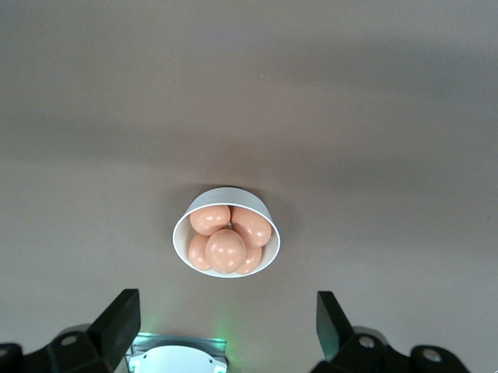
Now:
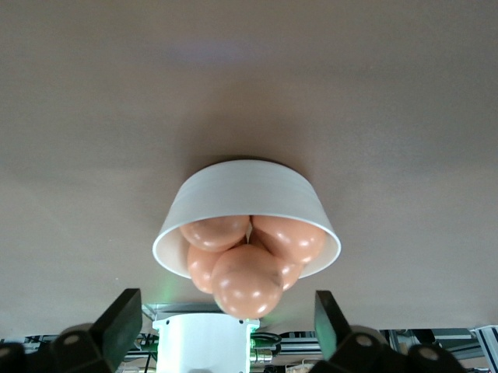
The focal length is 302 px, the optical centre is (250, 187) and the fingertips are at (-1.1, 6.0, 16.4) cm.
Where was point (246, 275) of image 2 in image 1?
[227, 239]
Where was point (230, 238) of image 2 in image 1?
[219, 222]
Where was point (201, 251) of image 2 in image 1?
[200, 235]
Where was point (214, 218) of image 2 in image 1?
[212, 207]
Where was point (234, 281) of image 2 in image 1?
[219, 242]
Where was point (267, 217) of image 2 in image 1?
[240, 213]
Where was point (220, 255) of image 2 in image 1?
[211, 234]
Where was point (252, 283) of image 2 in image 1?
[229, 244]
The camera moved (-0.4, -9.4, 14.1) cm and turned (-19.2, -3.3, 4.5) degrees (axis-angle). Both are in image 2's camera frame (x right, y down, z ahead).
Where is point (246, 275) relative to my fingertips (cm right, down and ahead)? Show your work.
In image 1: (227, 239)
Lens distortion: small
Corrected for the turn = (227, 239) rotated by (19.2, 3.3, -4.5) degrees = (245, 138)
Disparity in y = 138 − 275 = -137 px
Pixels from centre = 138 − 187 = -49 px
Depth = (focal length × move down − pixels from centre × move ahead) ÷ disparity = (302 × (-9.4) − (-49) × 14.1) ÷ (-137) = (-2838.8 − (-690.9)) ÷ (-137) = -2147.9 ÷ (-137) = 15.7 cm
Right of the camera = (x − centre x) × depth ÷ focal length = (246 − 250) × 15.7 ÷ 302 = -0.2 cm
Down from the camera = (y − centre y) × depth ÷ focal length = (275 − 187) × 15.7 ÷ 302 = 4.6 cm
From the fingertips = (right, down, depth) − fingertips = (-0.2, 4.6, 15.7) − (-1.1, 6.0, 16.4) = (0.9, -1.4, -0.7) cm
Between the fingers? maybe
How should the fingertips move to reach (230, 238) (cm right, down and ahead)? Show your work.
In image 1: (219, 222)
Lens distortion: small
Corrected for the turn = (219, 222) rotated by (19.2, 3.3, -4.5) degrees = (235, 121)
Disparity in y = 121 − 238 = -117 px
Pixels from centre = 121 − 187 = -66 px
Depth = (focal length × move down − pixels from centre × move ahead) ÷ disparity = (302 × (-9.4) − (-66) × 14.1) ÷ (-117) = (-2838.8 − (-930.6)) ÷ (-117) = -1908.2 ÷ (-117) = 16.3 cm
Right of the camera = (x − centre x) × depth ÷ focal length = (230 − 250) × 16.3 ÷ 302 = -1.1 cm
Down from the camera = (y − centre y) × depth ÷ focal length = (238 − 187) × 16.3 ÷ 302 = 2.8 cm
From the fingertips = (right, down, depth) − fingertips = (-1.1, 2.8, 16.3) − (-1.1, 6.0, 16.4) = (0.0, -3.2, -0.1) cm
Between the fingers? no
